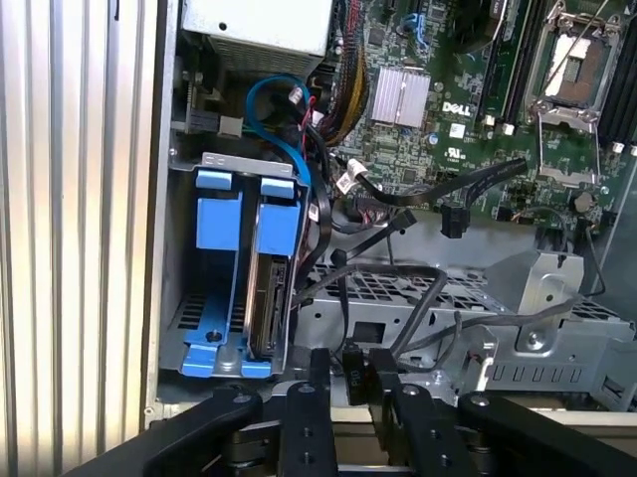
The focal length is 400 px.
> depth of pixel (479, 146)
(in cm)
Around 35.0 cm.
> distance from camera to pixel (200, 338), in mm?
Around 244 mm.
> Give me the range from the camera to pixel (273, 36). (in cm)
Around 17.0 cm.
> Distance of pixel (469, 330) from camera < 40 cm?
Yes.
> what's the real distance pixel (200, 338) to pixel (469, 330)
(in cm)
Around 17.8 cm.
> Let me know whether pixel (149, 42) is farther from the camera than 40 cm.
No.
